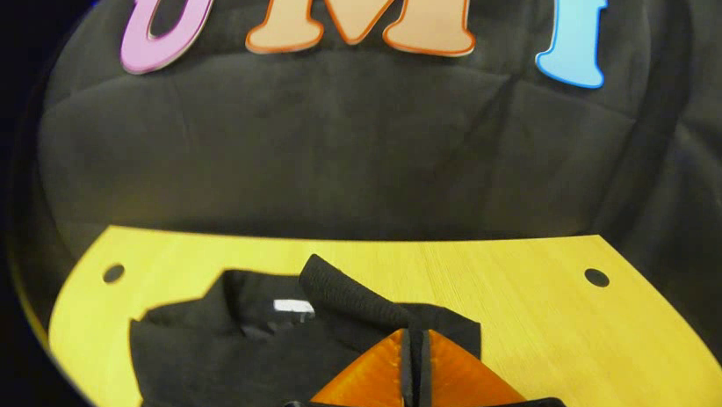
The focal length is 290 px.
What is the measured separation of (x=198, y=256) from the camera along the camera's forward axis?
39.8 cm

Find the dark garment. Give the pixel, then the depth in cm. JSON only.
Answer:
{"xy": [228, 359], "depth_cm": 23.0}

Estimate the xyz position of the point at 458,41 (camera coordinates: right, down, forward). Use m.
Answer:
(0.127, -0.275, 0.329)

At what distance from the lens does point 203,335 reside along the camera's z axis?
25.1cm

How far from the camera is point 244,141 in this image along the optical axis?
39.6 cm

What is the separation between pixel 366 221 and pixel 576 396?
0.435 m

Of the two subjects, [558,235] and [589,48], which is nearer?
[589,48]

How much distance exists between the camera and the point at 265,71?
0.358 meters

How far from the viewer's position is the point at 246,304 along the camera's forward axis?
12.10 inches

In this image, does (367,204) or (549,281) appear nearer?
(549,281)

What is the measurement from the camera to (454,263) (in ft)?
1.356

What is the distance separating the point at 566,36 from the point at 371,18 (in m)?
0.319

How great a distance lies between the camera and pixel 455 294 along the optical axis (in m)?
0.354

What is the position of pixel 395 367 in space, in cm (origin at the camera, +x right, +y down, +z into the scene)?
(1.1, 7.8, 9.8)

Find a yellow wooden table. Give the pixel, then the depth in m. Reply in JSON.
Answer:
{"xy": [633, 350], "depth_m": 0.176}

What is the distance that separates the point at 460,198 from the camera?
44.6 cm

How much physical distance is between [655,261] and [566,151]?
37.0 centimetres

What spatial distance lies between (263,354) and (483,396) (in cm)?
25.7
